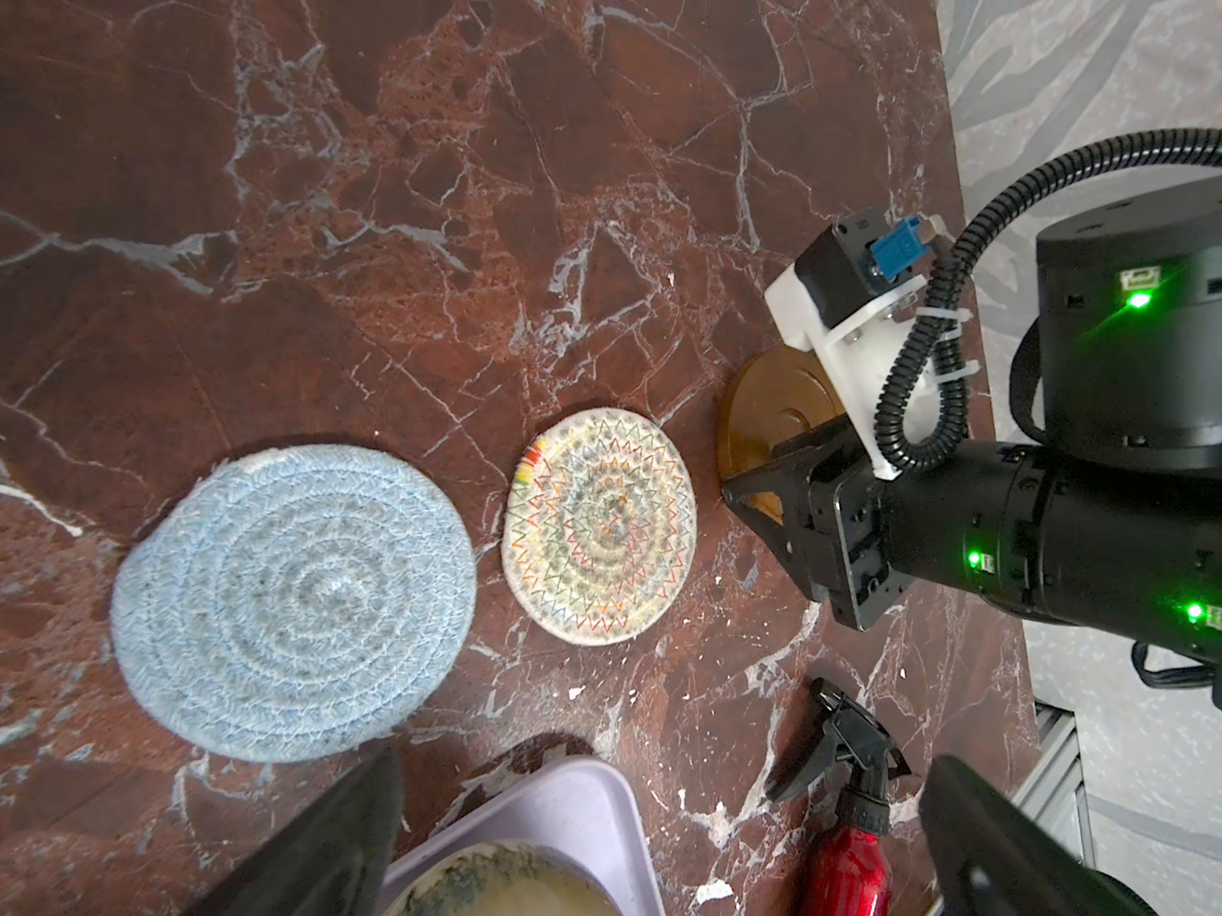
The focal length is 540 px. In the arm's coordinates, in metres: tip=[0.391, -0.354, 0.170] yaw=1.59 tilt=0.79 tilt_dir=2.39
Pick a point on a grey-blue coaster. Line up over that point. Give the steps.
Grey-blue coaster: at (295, 596)
Spot straight below the gripper: (438, 639)
Gap right in the image ≈ -0.048 m
Gap up in the image ≈ 0.019 m
Image right, in the arm's axes = (cos(yaw), sin(yaw)) = (cos(1.59), sin(1.59)) = (-0.019, 1.000)
Image up, in the arm's axes = (-sin(yaw), cos(yaw)) = (-1.000, -0.019)
Move = gap right * image right + gap up * image up = -0.048 * (-0.019, 1.000) + 0.019 * (-1.000, -0.019) = (-0.018, -0.048) m
Goal = tip + move = (0.391, -0.354) + (-0.018, -0.048) = (0.373, -0.402) m
Length of the move = sqrt((-0.018)^2 + (-0.048)^2) = 0.051 m
Lined up already (within 0.02 m)? 0.051 >= 0.02, so no
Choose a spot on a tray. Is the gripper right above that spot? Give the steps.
Tray: at (568, 810)
Spot straight below the gripper: (438, 639)
Gap right in the image ≈ 0.059 m
Gap up in the image ≈ -0.081 m
Image right, in the arm's axes = (cos(yaw), sin(yaw)) = (cos(1.59), sin(1.59)) = (-0.019, 1.000)
Image up, in the arm's axes = (-sin(yaw), cos(yaw)) = (-1.000, -0.019)
Move = gap right * image right + gap up * image up = 0.059 * (-0.019, 1.000) + (-0.081) * (-1.000, -0.019) = (0.080, 0.061) m
Goal = tip + move = (0.391, -0.354) + (0.080, 0.061) = (0.471, -0.293) m
Length of the move = sqrt(0.080^2 + 0.061^2) = 0.101 m
Lined up (within 0.02 m)? 0.101 >= 0.02, so no
